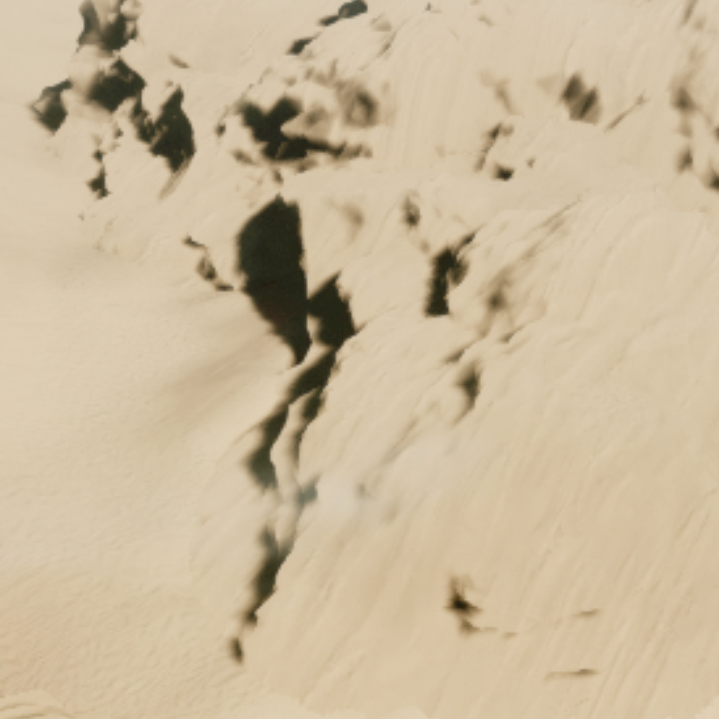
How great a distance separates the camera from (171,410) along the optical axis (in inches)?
1563

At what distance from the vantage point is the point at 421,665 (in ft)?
89.2

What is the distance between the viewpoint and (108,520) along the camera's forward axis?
1294 inches

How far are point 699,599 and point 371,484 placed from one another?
13302mm

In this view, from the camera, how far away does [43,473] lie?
35.1m

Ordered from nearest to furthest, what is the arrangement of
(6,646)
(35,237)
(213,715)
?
(213,715) < (6,646) < (35,237)

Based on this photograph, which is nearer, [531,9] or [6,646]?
[6,646]

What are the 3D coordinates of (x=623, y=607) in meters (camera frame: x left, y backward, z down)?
(-9.16, -27.24, 8.55)

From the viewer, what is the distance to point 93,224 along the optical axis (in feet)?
194

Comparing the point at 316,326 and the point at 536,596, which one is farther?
the point at 316,326

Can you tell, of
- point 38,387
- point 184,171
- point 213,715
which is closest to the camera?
point 213,715

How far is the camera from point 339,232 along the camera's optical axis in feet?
151

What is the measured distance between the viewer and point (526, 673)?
26.9 metres

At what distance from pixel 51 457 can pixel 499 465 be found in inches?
755

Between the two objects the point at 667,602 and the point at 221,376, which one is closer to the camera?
the point at 667,602

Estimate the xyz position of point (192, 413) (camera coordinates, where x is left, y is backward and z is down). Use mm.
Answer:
(7247, -39035, 2681)

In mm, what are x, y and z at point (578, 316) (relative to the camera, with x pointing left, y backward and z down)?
(-8606, -32798, -1559)

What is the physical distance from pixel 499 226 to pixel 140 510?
19539 mm

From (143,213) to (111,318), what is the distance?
466 inches

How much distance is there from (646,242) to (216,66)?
42494mm

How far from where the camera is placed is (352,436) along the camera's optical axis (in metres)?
31.4

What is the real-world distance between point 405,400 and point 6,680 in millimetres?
16393

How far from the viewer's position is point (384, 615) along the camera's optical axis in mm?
27330
